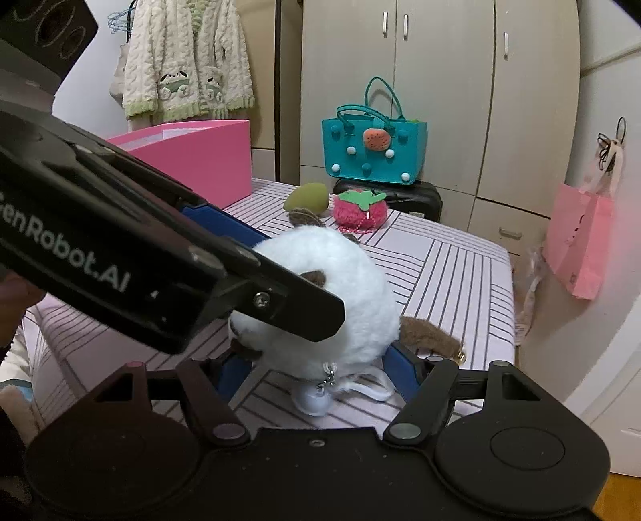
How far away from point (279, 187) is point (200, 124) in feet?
0.527

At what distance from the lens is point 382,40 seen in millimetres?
753

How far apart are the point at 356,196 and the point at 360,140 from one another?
60.5 cm

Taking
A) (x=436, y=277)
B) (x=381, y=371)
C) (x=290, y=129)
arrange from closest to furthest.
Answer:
(x=381, y=371) < (x=436, y=277) < (x=290, y=129)

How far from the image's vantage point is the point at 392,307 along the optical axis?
13.7cm

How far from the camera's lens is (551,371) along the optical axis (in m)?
0.645

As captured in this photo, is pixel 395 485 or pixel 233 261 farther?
pixel 233 261

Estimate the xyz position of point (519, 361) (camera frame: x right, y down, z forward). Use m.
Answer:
(0.800, 0.330, 0.947)

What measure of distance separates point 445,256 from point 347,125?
0.657 meters

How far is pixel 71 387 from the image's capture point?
132 mm

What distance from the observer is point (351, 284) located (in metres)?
0.122

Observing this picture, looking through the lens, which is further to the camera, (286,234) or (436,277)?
(436,277)

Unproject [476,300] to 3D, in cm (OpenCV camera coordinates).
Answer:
(13.7, 2.0, 22.9)

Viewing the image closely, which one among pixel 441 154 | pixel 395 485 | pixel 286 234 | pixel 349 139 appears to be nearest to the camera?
pixel 395 485

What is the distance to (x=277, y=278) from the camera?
81 mm

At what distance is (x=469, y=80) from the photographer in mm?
726

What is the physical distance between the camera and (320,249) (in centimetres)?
12.0

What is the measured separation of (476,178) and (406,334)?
3.155 ft

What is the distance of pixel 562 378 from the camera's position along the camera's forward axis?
1.847 feet

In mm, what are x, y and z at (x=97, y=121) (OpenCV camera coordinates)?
(-1095, -783, 1035)

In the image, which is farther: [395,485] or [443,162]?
[443,162]

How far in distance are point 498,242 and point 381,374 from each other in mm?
1077

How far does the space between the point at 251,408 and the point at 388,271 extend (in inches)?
6.65
